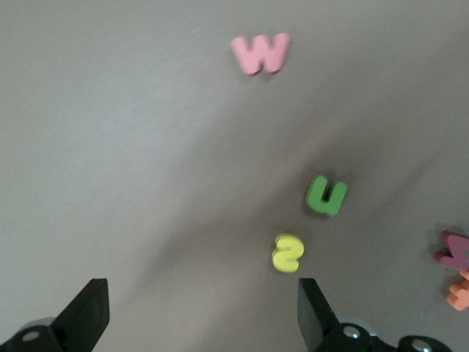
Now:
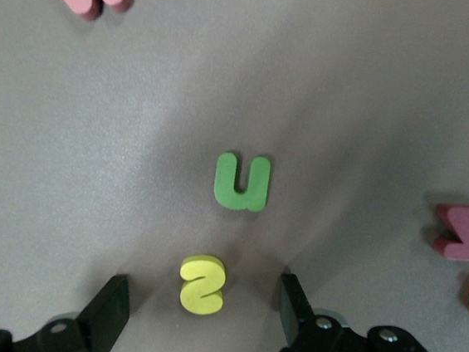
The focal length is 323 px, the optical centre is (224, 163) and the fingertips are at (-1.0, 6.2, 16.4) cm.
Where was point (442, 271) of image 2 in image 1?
[435, 273]
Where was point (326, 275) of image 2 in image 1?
[363, 263]
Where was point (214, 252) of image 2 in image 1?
[298, 235]
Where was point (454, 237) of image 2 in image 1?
[448, 253]
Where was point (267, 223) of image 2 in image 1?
[336, 224]
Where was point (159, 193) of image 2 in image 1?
[271, 193]
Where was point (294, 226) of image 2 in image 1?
[351, 229]
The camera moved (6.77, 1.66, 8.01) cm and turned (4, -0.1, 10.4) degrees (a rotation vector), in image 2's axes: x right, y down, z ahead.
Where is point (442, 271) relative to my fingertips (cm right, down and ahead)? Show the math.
Match in image 1: (435, 273)
Lens distortion: small, but the point shifts too little to triangulate reliably
Depth ≈ 15.0 cm
Right of the camera ≈ 10.3 cm
Down from the camera ≈ 5.1 cm
From the fingertips = (right, down, depth) - fingertips = (10.3, 5.1, 15.0) - (-1.0, 6.2, 16.4) = (11.3, -1.1, -1.4) cm
Between the fingers? no
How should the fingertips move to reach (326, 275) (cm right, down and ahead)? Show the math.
Match in image 1: (363, 263)
Lens distortion: small
Without the rotation = (363, 263) rotated by (-4, 0.1, -10.4) degrees = (385, 261)
Shift in x = 385 - 326 = 59 px
Pixels from centre = 385 - 224 = 161 px
Depth = (focal length · move right - pixels from centre · move ahead) / shift = (323 · 6.77 - 161 · 8.01) / 59 = (2186.71 - 1289.61) / 59 = 897.1 / 59 = 15.2 cm
Right of the camera = (x - centre x) · depth / focal length = (326 - 224) · 15.2 / 323 = 4.8 cm
Down from the camera = (y - centre y) · depth / focal length = (275 - 163) · 15.2 / 323 = 5.3 cm
From the fingertips = (right, down, depth) - fingertips = (4.8, 5.3, 15.2) - (-1.0, 6.2, 16.4) = (5.8, -0.9, -1.2) cm
Between the fingers? no
